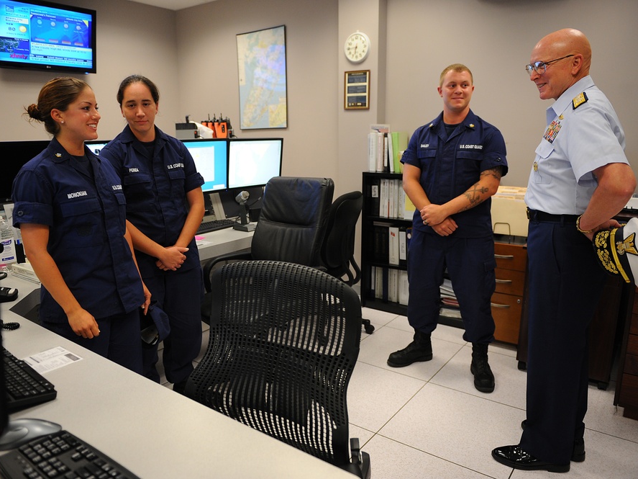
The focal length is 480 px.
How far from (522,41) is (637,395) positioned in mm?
2325

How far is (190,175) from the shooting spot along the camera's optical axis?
2.35 metres

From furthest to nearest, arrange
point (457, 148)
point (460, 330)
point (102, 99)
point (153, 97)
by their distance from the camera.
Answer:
1. point (102, 99)
2. point (460, 330)
3. point (457, 148)
4. point (153, 97)

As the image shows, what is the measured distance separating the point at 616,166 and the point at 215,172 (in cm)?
241

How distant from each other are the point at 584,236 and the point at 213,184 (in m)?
2.32

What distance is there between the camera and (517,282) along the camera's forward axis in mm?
3040

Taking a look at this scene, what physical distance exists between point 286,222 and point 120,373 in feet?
5.85

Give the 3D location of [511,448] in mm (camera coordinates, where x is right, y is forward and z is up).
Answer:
(808, 2062, -879)

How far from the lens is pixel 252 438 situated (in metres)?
1.00

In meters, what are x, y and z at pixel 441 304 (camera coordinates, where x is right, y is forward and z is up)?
(0.90, 3.56, -0.47)

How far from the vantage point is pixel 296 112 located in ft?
14.8

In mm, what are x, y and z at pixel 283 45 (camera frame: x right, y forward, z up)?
(-333, 4466, 1793)

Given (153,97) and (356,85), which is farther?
(356,85)

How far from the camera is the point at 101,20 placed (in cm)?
461

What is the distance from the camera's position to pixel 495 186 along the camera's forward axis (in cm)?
260

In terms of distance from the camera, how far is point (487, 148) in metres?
2.62

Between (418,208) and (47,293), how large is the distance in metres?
1.88

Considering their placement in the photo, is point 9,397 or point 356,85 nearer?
point 9,397

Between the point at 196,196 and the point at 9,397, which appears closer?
the point at 9,397

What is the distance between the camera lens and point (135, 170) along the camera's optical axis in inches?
83.9

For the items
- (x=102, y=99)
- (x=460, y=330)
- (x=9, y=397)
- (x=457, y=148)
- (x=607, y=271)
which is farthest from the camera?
(x=102, y=99)

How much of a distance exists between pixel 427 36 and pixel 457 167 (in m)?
1.55

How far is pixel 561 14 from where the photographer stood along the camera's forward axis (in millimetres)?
3188
